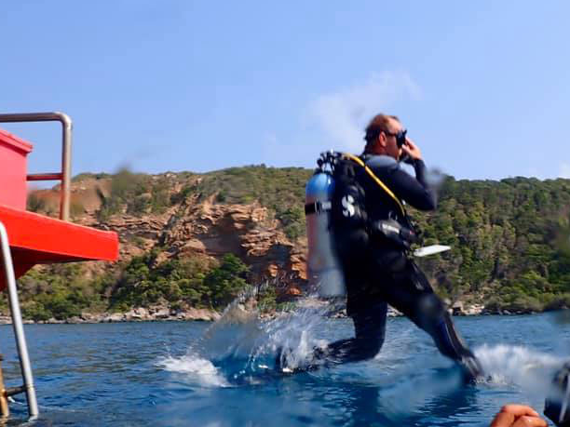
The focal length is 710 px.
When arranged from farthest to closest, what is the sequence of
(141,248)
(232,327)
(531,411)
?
(141,248) → (232,327) → (531,411)

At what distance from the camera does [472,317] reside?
34648 millimetres

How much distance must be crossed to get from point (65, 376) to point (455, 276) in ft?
14.1

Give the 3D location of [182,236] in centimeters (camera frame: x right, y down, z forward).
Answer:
(-955, 217, 6698)

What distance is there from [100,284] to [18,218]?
124 feet

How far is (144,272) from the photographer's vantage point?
54.4 m

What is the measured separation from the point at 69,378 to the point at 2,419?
288 centimetres

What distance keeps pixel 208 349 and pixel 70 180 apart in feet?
6.45

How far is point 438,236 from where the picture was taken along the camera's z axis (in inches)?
225

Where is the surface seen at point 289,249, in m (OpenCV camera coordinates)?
(0.41, 3.39, 66.61)

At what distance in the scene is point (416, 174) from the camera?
5.43m

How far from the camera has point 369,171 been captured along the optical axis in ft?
17.0

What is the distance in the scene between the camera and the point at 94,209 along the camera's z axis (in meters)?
5.98

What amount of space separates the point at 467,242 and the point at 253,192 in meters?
53.4

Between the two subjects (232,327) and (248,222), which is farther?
(248,222)

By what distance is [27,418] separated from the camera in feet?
14.2

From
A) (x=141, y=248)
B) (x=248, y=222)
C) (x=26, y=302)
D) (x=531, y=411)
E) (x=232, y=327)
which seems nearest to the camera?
(x=531, y=411)

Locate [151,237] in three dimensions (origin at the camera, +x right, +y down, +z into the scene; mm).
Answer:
(-11977, 2179, 64790)

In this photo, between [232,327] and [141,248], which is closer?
[232,327]

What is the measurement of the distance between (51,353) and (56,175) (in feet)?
20.6

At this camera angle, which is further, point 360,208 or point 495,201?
point 360,208

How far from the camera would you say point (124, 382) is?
20.8 feet

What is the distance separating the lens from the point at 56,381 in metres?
6.64
